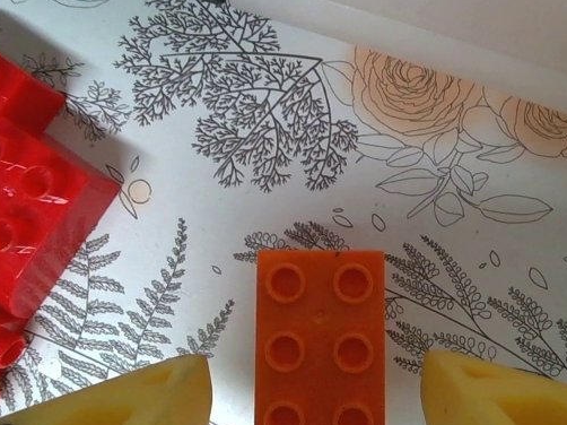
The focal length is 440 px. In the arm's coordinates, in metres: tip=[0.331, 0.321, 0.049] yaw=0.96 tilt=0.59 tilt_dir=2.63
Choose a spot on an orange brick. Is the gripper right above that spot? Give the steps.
Orange brick: at (320, 347)
Going straight down, the gripper lands at: (319, 364)
Error right in the picture ≈ 0.000 m
Error up in the picture ≈ 0.004 m
Picture right, in the arm's axes = (cos(yaw), sin(yaw)) = (cos(0.96), sin(0.96)) = (0.574, 0.819)
Picture up, in the arm's axes = (-sin(yaw), cos(yaw)) = (-0.819, 0.574)
Move = error right × picture right + error up × picture up = 0.000 × (0.574, 0.819) + 0.004 × (-0.819, 0.574) = (-0.003, 0.002) m
Goal = tip + move = (0.331, 0.321) + (-0.003, 0.002) = (0.328, 0.323) m
Length of the move = √((-0.003)² + 0.002²) = 0.004 m
Lined up (within 0.02 m)? 0.004 < 0.02, so yes
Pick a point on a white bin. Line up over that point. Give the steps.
White bin: at (455, 2)
Going straight down, the gripper lands at: (319, 364)
Error right in the picture ≈ 0.031 m
Error up in the picture ≈ 0.078 m
Picture right, in the arm's axes = (cos(yaw), sin(yaw)) = (cos(0.96), sin(0.96)) = (0.574, 0.819)
Picture up, in the arm's axes = (-sin(yaw), cos(yaw)) = (-0.819, 0.574)
Move = error right × picture right + error up × picture up = 0.031 × (0.574, 0.819) + 0.078 × (-0.819, 0.574) = (-0.046, 0.070) m
Goal = tip + move = (0.331, 0.321) + (-0.046, 0.070) = (0.285, 0.391) m
Length of the move = √((-0.046)² + 0.070²) = 0.084 m
Already lined up (within 0.02 m)? 0.084 ≥ 0.02, so no
